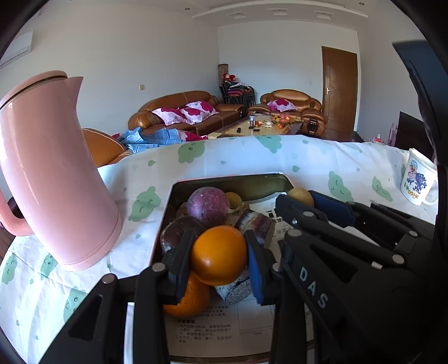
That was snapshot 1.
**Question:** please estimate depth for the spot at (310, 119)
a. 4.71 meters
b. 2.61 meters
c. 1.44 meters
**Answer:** b

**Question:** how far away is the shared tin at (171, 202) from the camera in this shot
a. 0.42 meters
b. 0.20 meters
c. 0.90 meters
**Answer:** b

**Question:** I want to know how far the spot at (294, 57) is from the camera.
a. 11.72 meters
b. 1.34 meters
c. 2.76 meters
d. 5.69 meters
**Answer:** c

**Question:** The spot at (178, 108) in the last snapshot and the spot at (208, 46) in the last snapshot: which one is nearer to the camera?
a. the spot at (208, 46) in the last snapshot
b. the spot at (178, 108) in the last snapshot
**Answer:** b

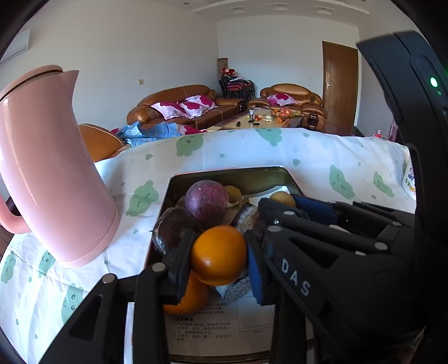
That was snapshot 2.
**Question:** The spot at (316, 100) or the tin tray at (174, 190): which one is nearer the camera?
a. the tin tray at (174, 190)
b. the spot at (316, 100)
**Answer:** a

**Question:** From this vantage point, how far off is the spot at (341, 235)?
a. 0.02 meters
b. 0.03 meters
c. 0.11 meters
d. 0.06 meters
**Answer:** d

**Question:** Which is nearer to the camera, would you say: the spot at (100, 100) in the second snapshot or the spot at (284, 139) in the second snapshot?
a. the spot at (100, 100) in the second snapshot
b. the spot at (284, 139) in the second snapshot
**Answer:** b

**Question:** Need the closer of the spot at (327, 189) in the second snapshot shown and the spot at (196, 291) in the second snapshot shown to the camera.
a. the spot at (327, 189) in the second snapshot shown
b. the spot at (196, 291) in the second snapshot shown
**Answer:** b

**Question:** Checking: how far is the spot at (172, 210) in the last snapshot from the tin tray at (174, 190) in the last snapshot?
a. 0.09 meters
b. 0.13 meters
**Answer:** a

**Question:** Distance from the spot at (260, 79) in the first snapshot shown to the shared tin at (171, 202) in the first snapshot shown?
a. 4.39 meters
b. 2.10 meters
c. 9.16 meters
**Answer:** a

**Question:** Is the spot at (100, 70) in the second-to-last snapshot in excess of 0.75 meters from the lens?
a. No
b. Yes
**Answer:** b

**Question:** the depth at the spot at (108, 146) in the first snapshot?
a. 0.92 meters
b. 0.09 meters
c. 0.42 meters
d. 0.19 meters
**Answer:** a

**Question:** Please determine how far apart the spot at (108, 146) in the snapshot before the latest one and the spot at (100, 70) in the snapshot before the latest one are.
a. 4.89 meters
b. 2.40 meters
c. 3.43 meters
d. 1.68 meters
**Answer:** d

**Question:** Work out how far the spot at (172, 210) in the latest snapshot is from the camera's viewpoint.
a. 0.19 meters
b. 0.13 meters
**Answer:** b

